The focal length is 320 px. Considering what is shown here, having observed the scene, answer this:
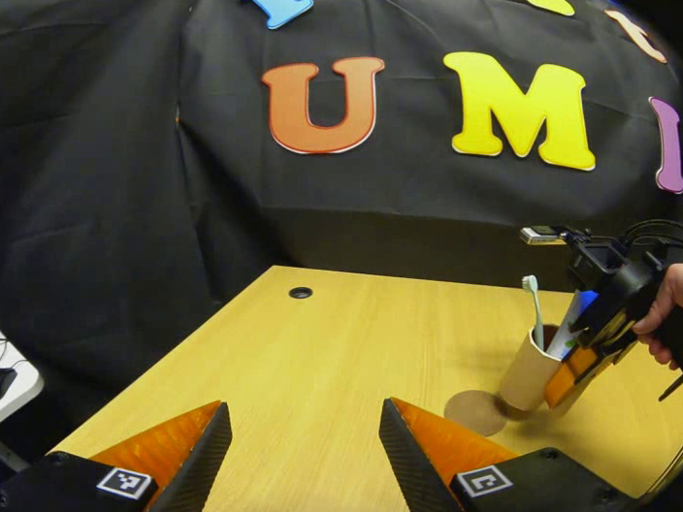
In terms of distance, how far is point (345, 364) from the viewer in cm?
42.1

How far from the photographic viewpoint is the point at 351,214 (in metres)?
0.69

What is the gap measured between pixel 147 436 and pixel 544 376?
34.7 cm

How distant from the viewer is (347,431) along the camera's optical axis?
30.2 centimetres

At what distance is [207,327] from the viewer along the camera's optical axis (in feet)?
1.64

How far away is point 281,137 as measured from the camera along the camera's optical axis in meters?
0.67

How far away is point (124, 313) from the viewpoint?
24.84 inches

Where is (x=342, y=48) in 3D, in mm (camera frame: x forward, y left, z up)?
(581, -20, 564)

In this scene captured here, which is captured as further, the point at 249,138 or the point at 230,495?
the point at 249,138

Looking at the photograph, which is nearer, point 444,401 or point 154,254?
point 444,401

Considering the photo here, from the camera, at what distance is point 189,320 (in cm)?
79.2

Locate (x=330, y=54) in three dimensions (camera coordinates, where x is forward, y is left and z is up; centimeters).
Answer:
(59.3, 1.0, 54.7)

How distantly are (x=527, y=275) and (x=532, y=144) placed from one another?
1.121ft

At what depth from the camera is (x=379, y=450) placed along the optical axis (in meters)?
0.27

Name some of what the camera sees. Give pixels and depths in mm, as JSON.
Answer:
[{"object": "wooden desktop", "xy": [323, 362], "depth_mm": 425}, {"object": "round brown coaster", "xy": [476, 412], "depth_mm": 315}, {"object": "cup", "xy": [525, 373], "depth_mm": 276}]

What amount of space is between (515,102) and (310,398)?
0.76 meters

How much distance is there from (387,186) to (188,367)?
555 mm

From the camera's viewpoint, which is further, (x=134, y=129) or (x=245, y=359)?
(x=134, y=129)
